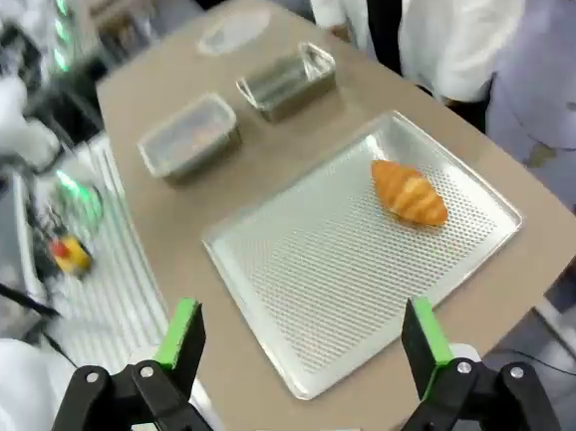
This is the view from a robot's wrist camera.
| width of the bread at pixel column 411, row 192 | 7.3 cm |
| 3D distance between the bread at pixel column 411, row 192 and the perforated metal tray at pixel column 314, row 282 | 18.6 cm |
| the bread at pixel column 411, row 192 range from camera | 49.4 cm |
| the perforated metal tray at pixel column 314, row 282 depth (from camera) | 50.6 cm |
